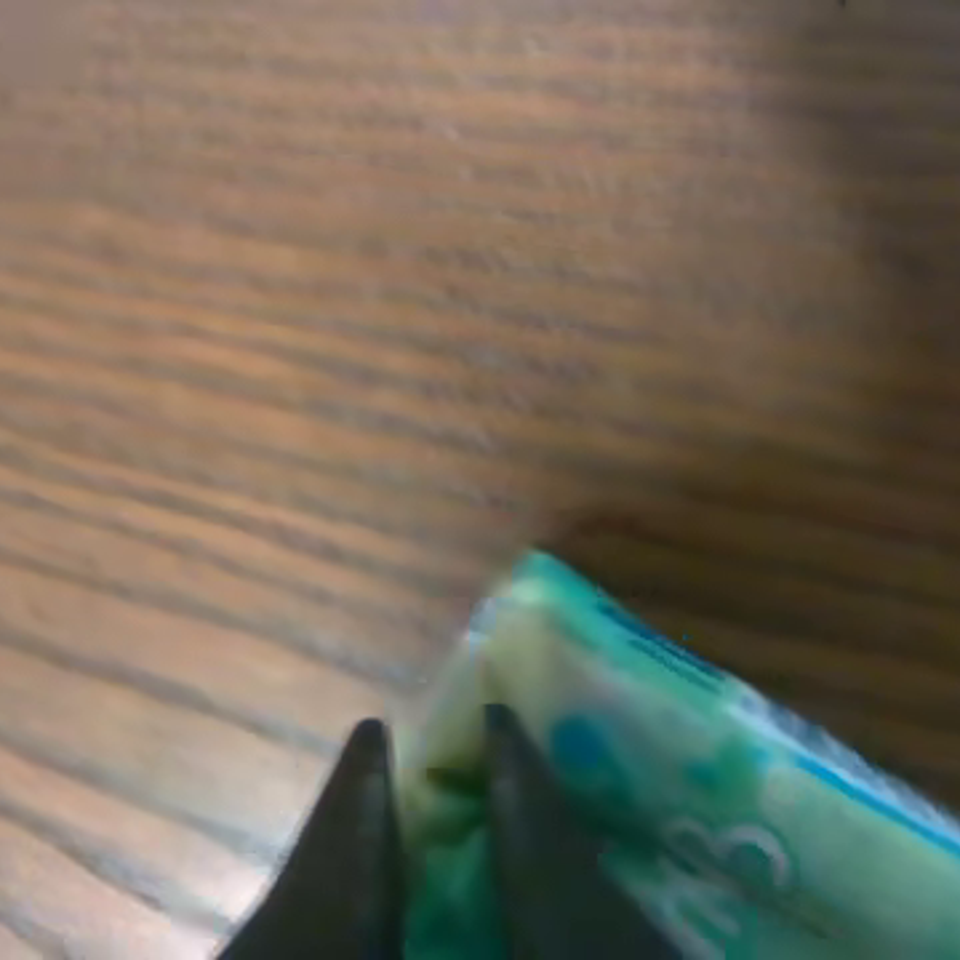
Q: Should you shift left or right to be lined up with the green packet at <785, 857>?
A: Looks like right.
